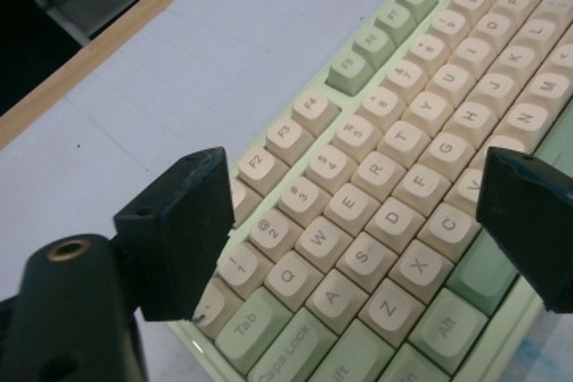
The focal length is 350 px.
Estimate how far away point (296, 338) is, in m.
0.123
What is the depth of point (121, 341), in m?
0.050
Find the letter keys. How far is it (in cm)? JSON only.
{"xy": [374, 171], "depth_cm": 14.6}
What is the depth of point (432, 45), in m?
0.166
